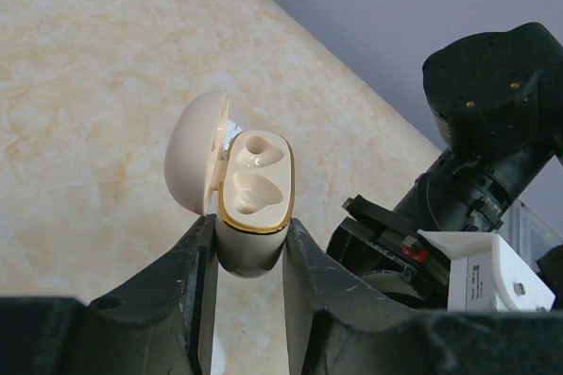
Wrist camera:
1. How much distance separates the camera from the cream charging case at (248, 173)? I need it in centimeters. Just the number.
12.4
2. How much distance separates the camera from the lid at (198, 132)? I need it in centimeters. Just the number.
12.0
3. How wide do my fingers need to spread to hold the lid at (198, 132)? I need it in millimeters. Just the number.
16
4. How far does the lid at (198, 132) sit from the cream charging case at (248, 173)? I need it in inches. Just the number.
0.8
